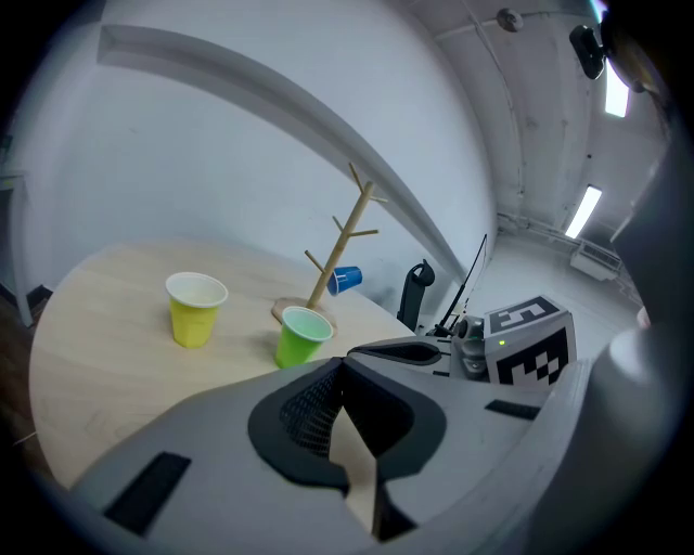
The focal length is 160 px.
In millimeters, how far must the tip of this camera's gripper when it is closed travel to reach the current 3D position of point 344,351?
232

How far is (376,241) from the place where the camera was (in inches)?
48.21

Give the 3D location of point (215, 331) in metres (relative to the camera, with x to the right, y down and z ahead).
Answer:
(-0.193, 0.088, 0.201)

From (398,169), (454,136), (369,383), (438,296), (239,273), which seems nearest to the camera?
(369,383)

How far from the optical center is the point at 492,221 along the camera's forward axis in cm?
236.8

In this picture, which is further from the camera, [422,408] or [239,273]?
[239,273]

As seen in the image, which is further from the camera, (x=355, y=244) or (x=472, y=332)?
(x=355, y=244)

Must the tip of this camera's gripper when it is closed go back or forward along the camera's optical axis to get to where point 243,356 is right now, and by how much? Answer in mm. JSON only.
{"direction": "forward", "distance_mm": 81}

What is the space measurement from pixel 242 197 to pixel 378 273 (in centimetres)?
111.5

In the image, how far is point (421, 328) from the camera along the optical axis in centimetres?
240.3

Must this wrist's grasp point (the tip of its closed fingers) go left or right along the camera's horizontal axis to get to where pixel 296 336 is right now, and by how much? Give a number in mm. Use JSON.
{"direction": "left", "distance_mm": 65}

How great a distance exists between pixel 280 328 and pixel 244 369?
0.391 ft

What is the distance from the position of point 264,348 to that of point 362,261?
1056mm

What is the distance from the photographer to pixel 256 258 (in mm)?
628

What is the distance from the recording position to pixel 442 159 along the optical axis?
3.510 ft

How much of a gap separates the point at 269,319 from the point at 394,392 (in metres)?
0.298

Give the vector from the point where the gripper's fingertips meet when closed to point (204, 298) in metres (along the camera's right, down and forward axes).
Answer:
(-0.191, -0.019, 0.066)

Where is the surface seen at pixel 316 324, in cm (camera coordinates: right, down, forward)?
(-4.3, 8.1, 24.6)

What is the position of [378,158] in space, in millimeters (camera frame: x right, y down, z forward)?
(200, -649, 816)

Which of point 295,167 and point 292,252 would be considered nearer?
point 295,167

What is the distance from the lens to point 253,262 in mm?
558

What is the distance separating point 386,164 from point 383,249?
64.4cm

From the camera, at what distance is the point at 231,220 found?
0.683 meters

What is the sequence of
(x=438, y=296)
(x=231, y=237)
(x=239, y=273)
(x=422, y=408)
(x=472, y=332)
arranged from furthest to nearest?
1. (x=438, y=296)
2. (x=231, y=237)
3. (x=239, y=273)
4. (x=472, y=332)
5. (x=422, y=408)

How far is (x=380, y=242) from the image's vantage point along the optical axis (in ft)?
4.076

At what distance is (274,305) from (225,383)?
0.219 m

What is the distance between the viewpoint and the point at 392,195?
3.686 ft
